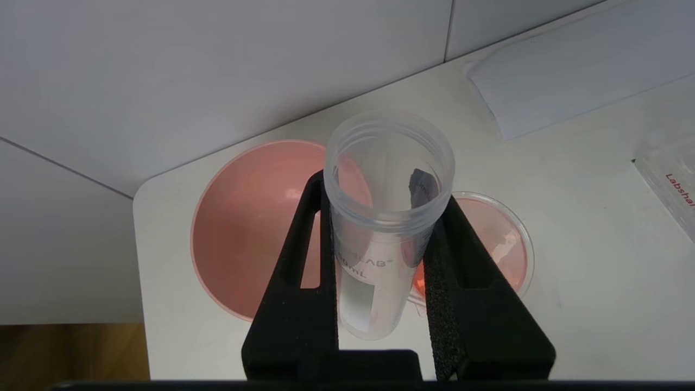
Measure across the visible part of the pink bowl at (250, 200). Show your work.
Actual size ≈ 13.8 cm
Edge pixels: (210, 295), (281, 140)
Apparent size = √((281 − 210)² + (295 − 140)²) = 170 px
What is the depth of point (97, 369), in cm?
115.8
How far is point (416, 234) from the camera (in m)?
0.095
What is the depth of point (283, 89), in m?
0.350
